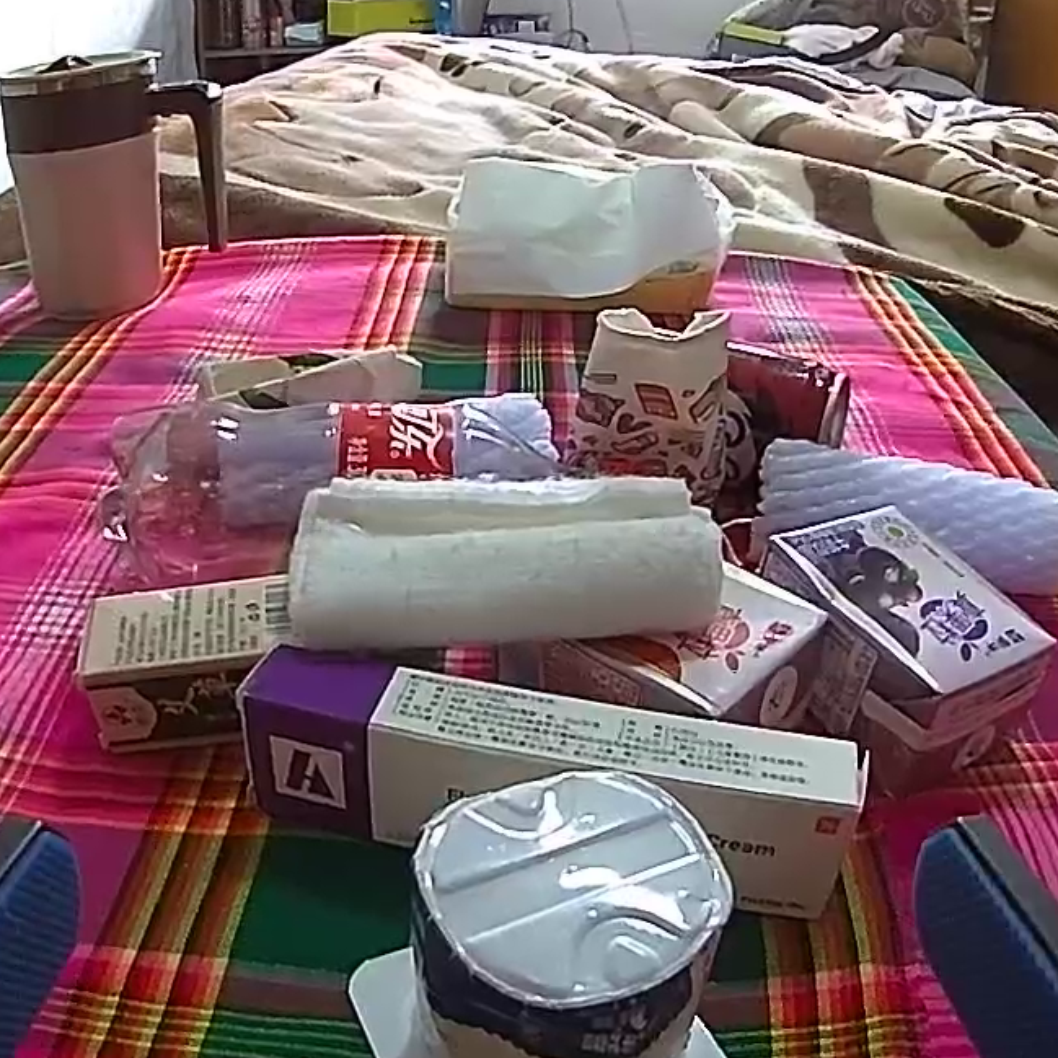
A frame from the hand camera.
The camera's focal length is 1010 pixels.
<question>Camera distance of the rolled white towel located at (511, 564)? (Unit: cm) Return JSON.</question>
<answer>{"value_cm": 23}</answer>
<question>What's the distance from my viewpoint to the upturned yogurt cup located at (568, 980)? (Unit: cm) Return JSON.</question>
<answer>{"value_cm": 13}</answer>
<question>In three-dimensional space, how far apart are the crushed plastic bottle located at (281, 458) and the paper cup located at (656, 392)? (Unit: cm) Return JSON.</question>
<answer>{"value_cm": 11}</answer>
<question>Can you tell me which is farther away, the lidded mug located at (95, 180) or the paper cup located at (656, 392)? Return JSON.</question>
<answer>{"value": "lidded mug"}</answer>
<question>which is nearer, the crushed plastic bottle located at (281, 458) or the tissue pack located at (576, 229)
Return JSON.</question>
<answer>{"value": "crushed plastic bottle"}</answer>
